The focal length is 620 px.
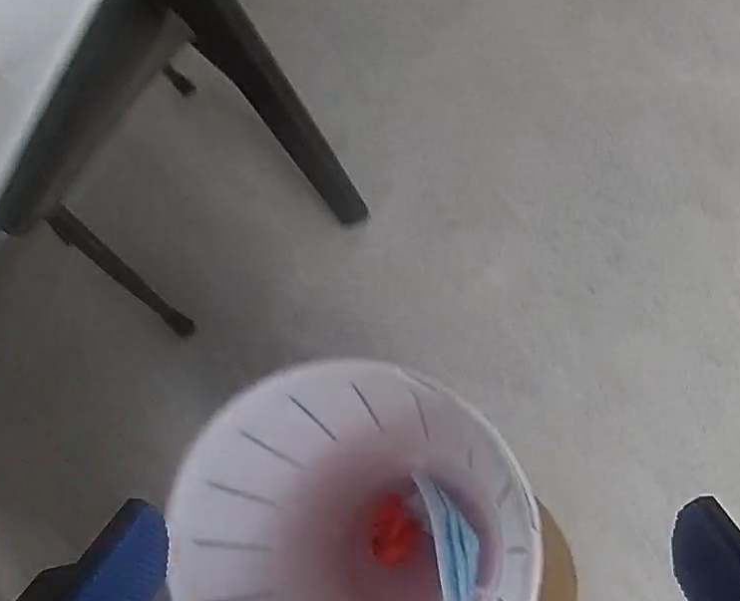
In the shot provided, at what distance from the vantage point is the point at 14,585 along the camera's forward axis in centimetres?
94.5

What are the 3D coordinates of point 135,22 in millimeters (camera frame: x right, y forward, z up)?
(-301, 685, 353)

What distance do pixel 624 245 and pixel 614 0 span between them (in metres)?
0.620

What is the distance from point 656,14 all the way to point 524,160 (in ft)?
1.667

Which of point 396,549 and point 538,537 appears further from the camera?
point 396,549

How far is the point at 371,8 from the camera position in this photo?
1285mm

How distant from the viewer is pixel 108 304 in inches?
44.36

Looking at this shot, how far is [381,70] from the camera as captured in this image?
3.923 ft

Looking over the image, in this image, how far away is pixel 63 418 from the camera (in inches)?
41.47

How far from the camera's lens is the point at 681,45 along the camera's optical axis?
41.99 inches

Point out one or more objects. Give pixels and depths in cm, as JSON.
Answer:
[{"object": "blue face mask", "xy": [458, 559], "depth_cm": 51.9}]

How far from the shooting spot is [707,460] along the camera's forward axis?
0.771m

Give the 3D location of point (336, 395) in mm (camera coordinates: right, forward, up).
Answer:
(-24, 433, -67)

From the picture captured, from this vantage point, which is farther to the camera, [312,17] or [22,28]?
[312,17]

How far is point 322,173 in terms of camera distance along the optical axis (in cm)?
91.4

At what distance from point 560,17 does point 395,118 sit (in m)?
0.429

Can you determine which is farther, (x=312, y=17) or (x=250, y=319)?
(x=312, y=17)

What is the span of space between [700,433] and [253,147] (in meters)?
0.956
